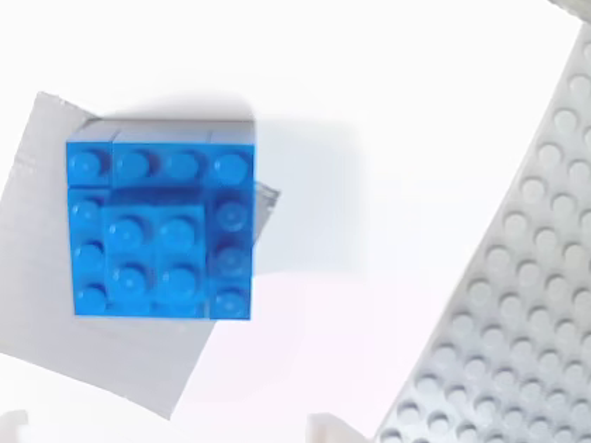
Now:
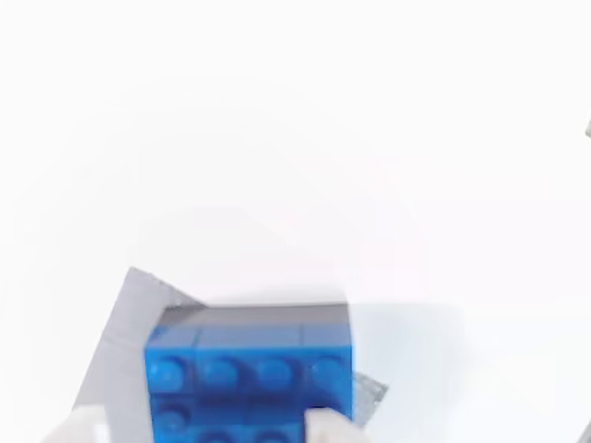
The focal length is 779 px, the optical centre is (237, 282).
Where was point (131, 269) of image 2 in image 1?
[40, 93]
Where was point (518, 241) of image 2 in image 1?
[394, 52]
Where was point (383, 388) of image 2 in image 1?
[276, 193]
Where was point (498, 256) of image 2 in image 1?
[376, 66]
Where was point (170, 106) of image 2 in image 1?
out of view
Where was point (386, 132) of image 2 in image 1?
out of view
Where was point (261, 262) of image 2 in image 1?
[155, 78]
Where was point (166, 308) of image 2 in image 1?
[72, 127]
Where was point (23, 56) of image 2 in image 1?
out of view
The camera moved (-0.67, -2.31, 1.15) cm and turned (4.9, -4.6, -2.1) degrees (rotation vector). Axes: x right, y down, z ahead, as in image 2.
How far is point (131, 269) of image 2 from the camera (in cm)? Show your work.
Match in image 1: (40, 93)
Lens distortion: too large to triangulate
Estimated depth: about 13.6 cm
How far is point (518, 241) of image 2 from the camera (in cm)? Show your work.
Match in image 1: (394, 52)
Lens distortion: too large to triangulate
Estimated depth: about 12.6 cm
